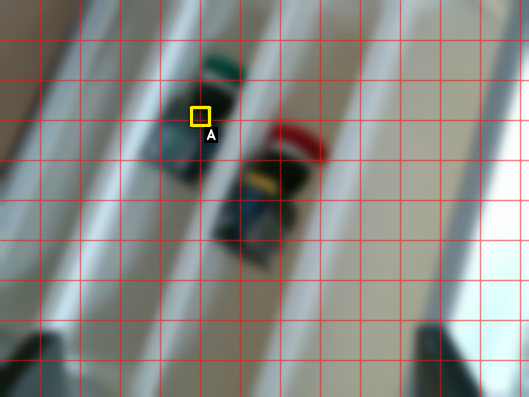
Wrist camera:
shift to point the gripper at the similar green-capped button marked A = left by 1.5 in, then up by 1.7 in
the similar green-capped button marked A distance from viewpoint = 14.4 in
